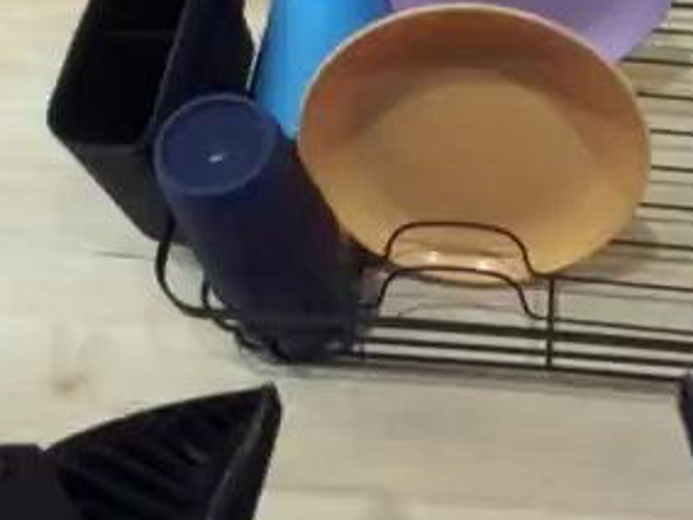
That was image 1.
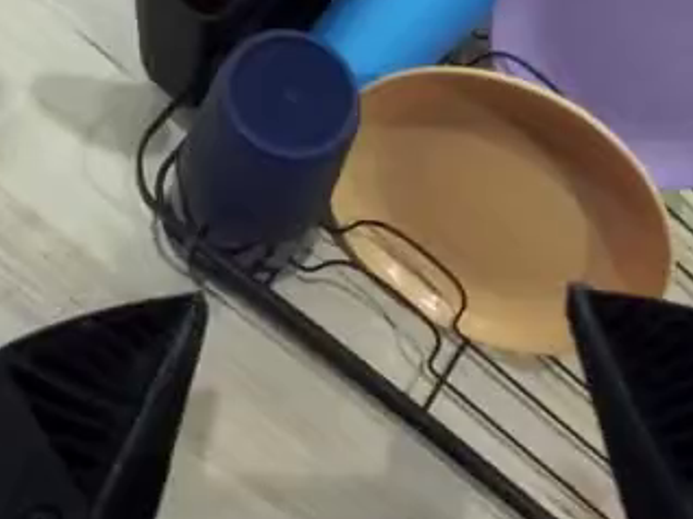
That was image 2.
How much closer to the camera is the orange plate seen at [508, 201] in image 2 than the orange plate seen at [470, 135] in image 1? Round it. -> 0.07 m
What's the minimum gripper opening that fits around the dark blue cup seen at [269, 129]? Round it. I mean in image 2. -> roughly 0.06 m
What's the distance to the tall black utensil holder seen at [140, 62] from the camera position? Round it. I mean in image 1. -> roughly 0.47 m
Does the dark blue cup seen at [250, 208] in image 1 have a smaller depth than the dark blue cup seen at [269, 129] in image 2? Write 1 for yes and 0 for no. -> 0
